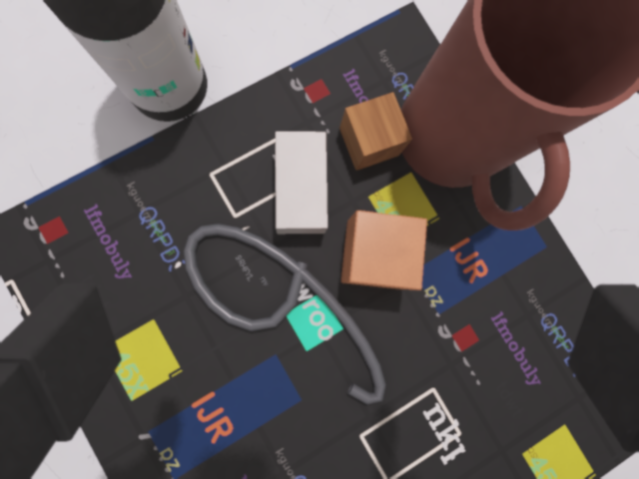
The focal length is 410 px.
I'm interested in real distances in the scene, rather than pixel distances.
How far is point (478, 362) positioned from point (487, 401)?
0.95 inches

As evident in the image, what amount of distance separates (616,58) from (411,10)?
0.145 m

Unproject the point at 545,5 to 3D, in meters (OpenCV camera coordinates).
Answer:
(0.108, -0.112, 0.197)

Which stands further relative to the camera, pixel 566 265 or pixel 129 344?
pixel 566 265

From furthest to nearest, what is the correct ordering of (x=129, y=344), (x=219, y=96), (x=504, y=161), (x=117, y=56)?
(x=219, y=96), (x=129, y=344), (x=504, y=161), (x=117, y=56)

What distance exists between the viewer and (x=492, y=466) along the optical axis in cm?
25.1

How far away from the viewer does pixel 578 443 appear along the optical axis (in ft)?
0.840

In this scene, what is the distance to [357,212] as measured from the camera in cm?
22.3

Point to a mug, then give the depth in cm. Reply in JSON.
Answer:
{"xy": [504, 122], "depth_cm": 17.2}

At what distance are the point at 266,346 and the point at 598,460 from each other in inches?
8.63

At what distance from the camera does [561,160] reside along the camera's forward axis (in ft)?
0.555

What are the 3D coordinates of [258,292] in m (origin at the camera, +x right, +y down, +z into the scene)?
(-0.038, 0.033, 0.253)

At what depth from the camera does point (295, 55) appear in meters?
0.272

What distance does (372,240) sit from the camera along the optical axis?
222mm

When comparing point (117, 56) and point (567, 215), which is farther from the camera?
point (567, 215)

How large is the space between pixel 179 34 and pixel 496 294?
0.236 meters

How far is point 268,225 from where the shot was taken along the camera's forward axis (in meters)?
0.258

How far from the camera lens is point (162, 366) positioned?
0.802 feet

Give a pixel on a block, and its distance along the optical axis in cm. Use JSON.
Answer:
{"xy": [301, 183], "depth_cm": 23.7}

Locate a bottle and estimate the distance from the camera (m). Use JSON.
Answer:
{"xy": [140, 51], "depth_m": 0.187}
